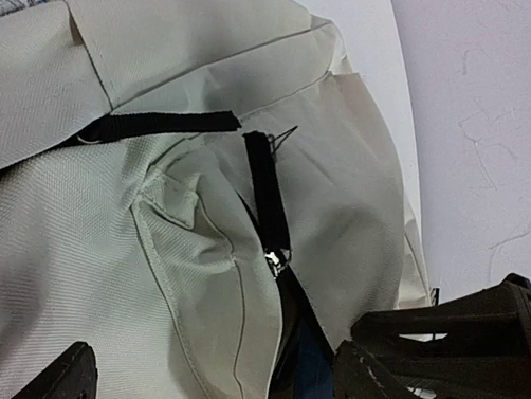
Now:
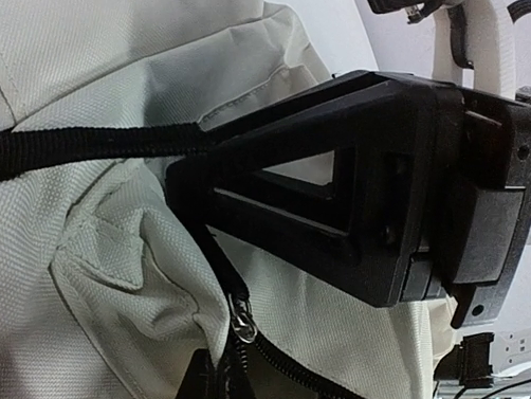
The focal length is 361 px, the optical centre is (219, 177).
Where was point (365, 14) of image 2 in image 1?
[403, 28]
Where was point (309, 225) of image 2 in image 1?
moved
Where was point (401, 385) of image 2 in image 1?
hidden
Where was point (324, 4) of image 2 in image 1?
[362, 20]
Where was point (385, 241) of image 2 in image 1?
moved
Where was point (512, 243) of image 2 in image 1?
moved
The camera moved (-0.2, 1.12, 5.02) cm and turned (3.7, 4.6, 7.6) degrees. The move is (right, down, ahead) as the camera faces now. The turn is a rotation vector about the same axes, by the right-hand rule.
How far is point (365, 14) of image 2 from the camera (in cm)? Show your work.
In image 1: (403, 28)
Lens distortion: too large to triangulate
Estimated depth ≈ 55.0 cm
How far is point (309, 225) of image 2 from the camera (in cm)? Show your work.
In image 1: it moved, so can't triangulate
Estimated depth ≈ 10.2 cm
